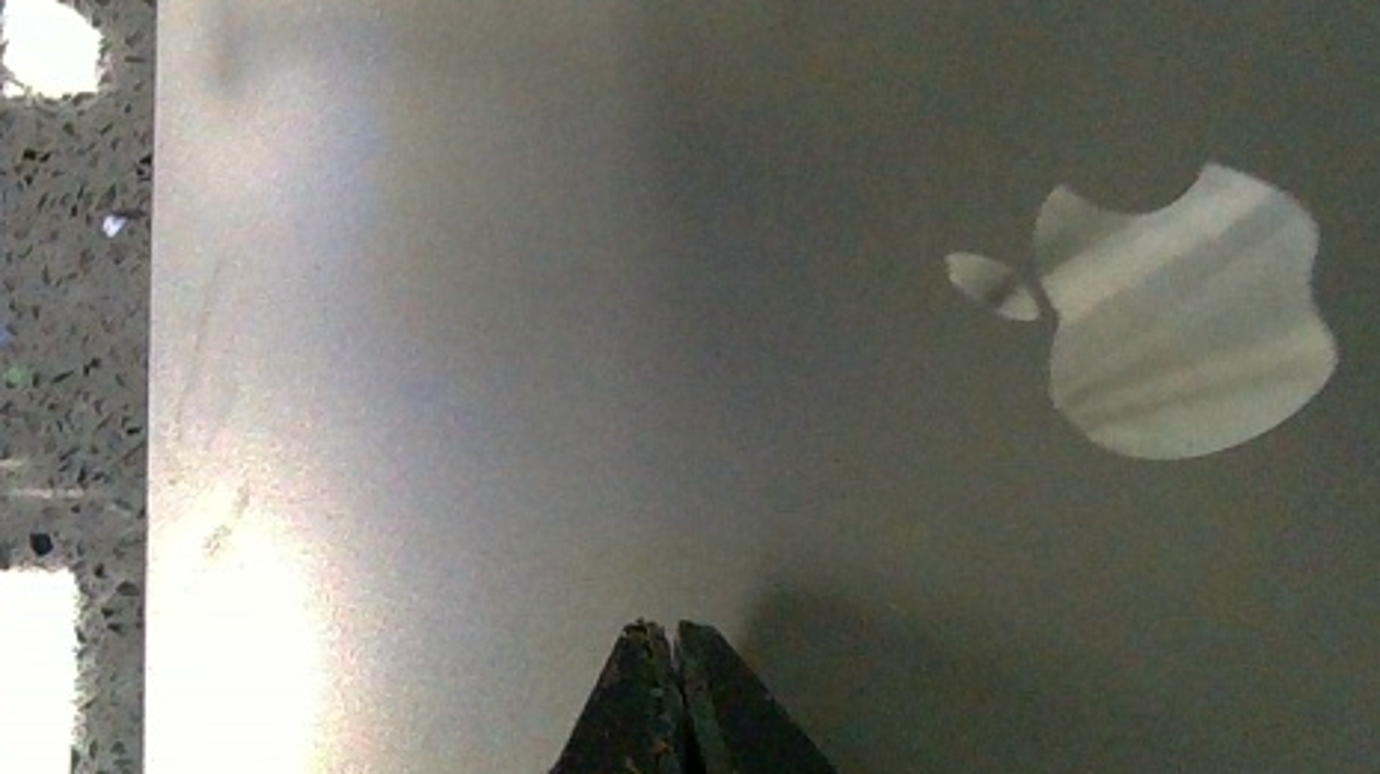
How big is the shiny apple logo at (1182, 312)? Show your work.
Physical size ≈ 2.5 cm
Edge pixels: (1056, 333), (1308, 293)
Size in the image = √((1308 − 1056)² + (333 − 293)²) = 255 px
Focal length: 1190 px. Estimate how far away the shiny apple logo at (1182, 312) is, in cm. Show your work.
Distance = focal length × physical size / size in the image = 1190 × 2.5 / 255 = 11.7 cm
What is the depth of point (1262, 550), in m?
0.108
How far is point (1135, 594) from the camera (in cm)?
10.8
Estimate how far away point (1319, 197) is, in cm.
11.8
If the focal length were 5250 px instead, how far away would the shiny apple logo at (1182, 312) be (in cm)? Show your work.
Distance = focal length × physical size / size in the image = 5250 × 2.5 / 255 = 51.5 cm
